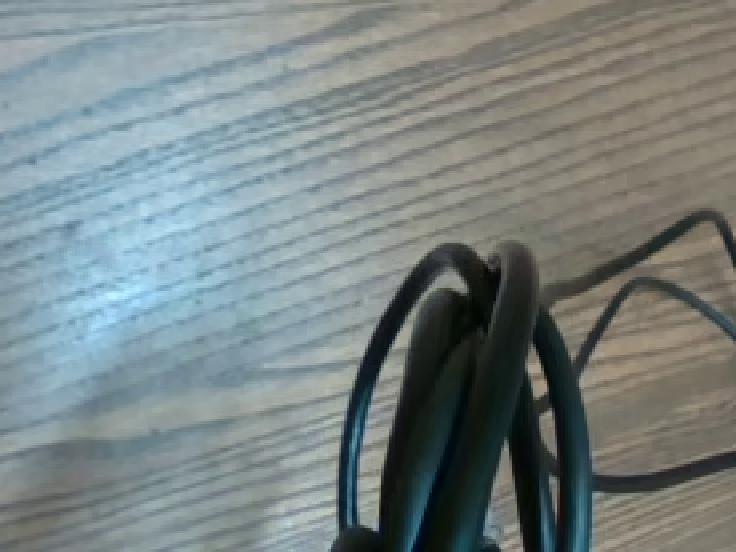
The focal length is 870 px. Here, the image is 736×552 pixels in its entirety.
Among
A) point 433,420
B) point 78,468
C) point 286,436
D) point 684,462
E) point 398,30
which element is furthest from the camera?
point 684,462

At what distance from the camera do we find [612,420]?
35.3cm

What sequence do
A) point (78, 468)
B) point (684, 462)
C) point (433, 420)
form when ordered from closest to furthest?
point (433, 420) → point (78, 468) → point (684, 462)

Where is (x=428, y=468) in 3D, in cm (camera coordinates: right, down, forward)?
(0.6, 2.0, 8.9)

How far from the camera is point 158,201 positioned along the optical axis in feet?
0.968

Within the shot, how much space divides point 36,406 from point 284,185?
0.357 feet

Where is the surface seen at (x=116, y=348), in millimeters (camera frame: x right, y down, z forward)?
(-80, 23, 285)

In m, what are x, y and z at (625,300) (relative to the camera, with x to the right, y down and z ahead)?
(0.110, 0.010, 0.362)

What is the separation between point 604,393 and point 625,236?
0.068 meters

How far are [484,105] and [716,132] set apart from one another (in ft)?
0.408

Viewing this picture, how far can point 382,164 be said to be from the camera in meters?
0.327

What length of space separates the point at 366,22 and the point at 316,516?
0.599 feet

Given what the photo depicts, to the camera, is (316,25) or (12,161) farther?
(316,25)

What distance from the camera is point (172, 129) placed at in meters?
0.299

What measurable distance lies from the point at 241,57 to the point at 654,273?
19.5 cm

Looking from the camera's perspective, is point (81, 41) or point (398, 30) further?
point (398, 30)

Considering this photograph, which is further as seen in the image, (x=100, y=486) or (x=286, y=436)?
(x=286, y=436)

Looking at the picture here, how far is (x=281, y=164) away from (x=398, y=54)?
0.217 ft

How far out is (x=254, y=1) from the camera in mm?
315

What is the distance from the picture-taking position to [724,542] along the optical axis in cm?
36.8

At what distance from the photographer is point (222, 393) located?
0.296 m

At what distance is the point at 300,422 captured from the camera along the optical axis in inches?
12.00

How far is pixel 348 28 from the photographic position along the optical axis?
1.075 ft
